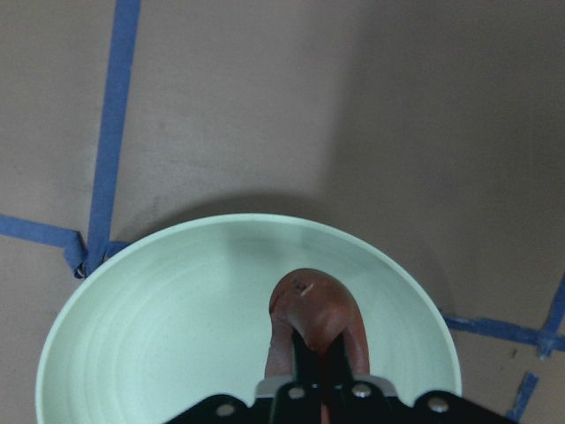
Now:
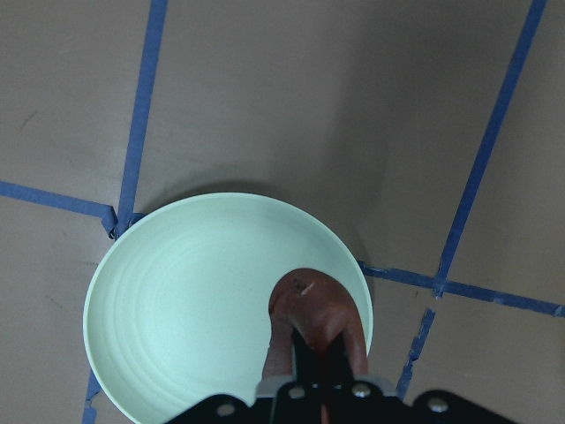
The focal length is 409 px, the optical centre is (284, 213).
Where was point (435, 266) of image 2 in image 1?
[542, 315]
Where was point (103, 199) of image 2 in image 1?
[66, 221]
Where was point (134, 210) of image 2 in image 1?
[111, 238]
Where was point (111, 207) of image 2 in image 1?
[78, 232]
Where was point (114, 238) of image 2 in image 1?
[82, 276]
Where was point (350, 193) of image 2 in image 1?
[425, 210]
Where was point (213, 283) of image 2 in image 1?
[225, 340]
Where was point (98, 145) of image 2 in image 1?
[55, 142]
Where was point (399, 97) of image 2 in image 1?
[506, 67]
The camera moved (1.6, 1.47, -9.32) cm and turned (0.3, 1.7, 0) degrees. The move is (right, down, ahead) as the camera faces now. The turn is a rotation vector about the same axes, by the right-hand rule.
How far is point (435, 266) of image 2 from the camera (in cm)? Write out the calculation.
In image 1: (542, 315)
Lens distortion: small
Without the rotation = (542, 315) rotated by (-0.3, -1.7, 0) degrees = (526, 315)
Parallax in x = 526 - 435 = 91 px
Pixels from centre = 526 - 284 = 242 px
Depth = (focal length × move right - pixels from centre × move ahead) / parallax = (409 × 1.6 - 242 × (-9.32)) / 91 = (654.4 - (-2255.44)) / 91 = 2909.84 / 91 = 32.0 cm
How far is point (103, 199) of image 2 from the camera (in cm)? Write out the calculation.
In image 1: (66, 221)
Lens distortion: small
Without the rotation = (66, 221) rotated by (-0.3, -1.7, 0) degrees = (50, 223)
Parallax in x = 50 - 103 = -53 px
Pixels from centre = 50 - 284 = -234 px
Depth = (focal length × move right - pixels from centre × move ahead) / parallax = (409 × 1.6 - (-234) × (-9.32)) / (-53) = (654.4 - 2180.88) / (-53) = -1526.48 / (-53) = 28.8 cm
